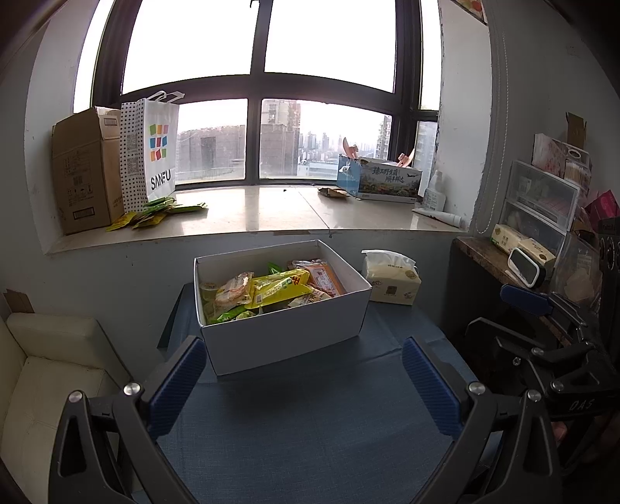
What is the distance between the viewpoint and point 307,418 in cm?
30.6

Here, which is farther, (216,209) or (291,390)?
(216,209)

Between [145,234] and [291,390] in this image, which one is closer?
[291,390]

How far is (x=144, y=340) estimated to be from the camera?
2.090 feet

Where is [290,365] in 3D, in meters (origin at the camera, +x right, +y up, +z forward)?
(-0.027, -0.168, 0.391)

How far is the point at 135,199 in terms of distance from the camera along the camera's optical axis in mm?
634

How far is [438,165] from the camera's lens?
81.9cm

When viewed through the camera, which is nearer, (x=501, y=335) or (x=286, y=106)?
(x=501, y=335)

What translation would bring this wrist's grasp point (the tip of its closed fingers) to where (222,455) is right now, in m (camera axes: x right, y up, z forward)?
(-0.115, -0.222, 0.106)

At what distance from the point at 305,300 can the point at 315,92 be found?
944mm

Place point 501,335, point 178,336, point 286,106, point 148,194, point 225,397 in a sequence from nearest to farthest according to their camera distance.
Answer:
point 501,335 < point 225,397 < point 178,336 < point 148,194 < point 286,106

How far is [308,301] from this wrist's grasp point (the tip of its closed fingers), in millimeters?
281

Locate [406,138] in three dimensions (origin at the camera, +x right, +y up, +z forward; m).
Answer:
(0.507, 0.660, 1.000)

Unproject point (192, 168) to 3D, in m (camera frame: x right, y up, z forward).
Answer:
(-0.517, 0.455, 0.928)

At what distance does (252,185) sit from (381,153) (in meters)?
0.675

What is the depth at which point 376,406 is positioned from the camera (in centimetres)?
32.5

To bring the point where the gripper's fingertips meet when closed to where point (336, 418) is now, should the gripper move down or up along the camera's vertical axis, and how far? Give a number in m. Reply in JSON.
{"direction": "down", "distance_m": 0.192}

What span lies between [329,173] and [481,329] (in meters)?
1.105

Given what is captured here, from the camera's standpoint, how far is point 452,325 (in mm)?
1001

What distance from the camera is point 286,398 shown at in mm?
335

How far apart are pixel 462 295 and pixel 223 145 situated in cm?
125.8

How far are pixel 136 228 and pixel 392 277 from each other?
0.694 meters

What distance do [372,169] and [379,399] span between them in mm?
792

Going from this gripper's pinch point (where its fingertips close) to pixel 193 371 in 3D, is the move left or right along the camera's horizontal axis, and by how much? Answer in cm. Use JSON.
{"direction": "left", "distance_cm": 5.2}

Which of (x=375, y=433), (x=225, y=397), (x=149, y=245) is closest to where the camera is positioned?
(x=375, y=433)

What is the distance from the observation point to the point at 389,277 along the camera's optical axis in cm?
52.2

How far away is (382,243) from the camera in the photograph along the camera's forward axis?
65.5 centimetres
